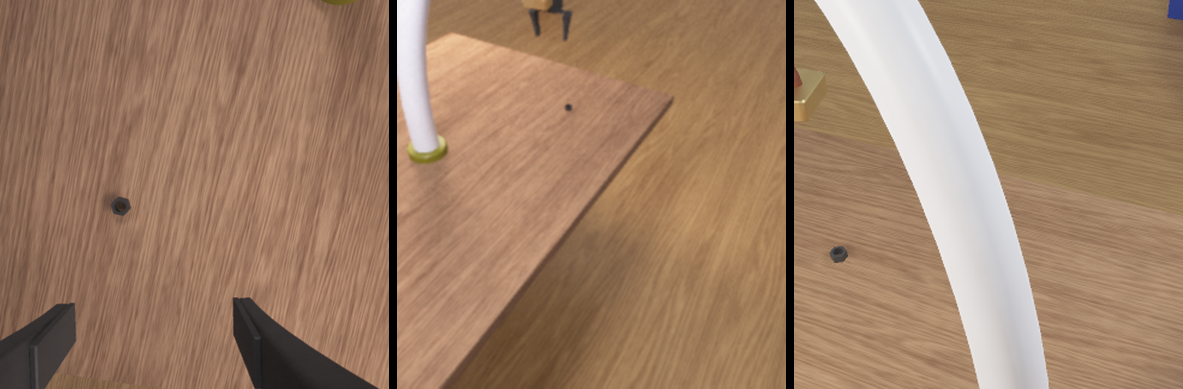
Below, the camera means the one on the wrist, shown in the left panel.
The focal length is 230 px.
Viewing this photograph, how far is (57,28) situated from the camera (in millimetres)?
246

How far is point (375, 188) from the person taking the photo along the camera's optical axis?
0.301 metres

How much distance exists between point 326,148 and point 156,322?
294 millimetres

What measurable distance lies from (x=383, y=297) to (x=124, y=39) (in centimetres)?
44.5

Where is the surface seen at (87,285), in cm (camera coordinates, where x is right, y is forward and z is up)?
(-12.7, 26.7, -10.7)

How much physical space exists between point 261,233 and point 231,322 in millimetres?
117

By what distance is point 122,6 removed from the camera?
0.252 metres

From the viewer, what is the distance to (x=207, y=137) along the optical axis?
27.3cm

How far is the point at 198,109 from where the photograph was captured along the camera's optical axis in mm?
269

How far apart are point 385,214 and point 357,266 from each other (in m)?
0.074

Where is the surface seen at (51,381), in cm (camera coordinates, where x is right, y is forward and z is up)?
(-61.6, 96.3, -80.3)

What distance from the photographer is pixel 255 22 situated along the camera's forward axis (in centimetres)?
27.0

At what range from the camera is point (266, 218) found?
0.287 m

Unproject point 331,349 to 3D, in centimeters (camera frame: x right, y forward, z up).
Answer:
(17.5, 30.9, -19.8)

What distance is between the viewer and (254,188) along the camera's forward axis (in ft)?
0.929

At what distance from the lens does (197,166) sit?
0.897ft
